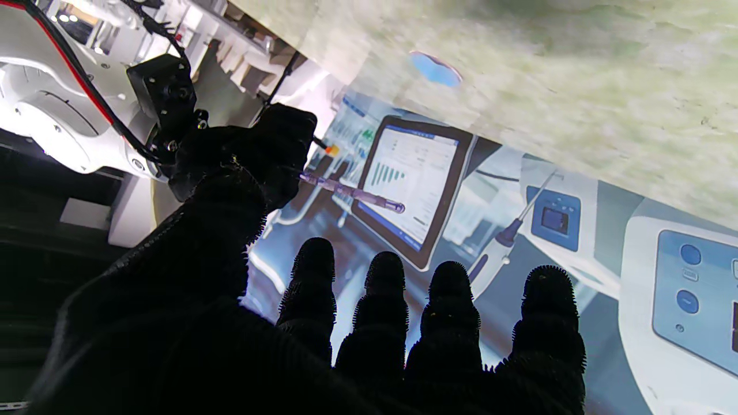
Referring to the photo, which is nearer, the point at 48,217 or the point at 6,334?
the point at 6,334

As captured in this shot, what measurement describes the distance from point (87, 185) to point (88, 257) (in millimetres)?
1203

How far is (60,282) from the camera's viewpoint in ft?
9.045

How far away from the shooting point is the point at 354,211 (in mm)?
1036

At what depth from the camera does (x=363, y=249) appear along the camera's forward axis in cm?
94.4

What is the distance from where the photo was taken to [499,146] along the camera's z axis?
0.766 metres

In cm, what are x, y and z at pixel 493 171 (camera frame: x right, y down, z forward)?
(30.5, -8.4, 75.2)

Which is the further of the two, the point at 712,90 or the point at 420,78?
the point at 420,78

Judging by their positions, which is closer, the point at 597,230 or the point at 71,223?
the point at 597,230

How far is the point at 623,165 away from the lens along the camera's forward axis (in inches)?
16.62

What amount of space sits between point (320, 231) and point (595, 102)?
0.920 meters

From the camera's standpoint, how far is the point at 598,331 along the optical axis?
50.6 centimetres

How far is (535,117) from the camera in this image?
427 mm

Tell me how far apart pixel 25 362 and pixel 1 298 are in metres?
0.553

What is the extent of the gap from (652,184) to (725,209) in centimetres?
7.7

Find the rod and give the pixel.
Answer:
(351, 193)

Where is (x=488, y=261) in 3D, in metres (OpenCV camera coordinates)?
(0.266, 0.120, 0.683)

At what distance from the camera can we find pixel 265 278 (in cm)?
122.8
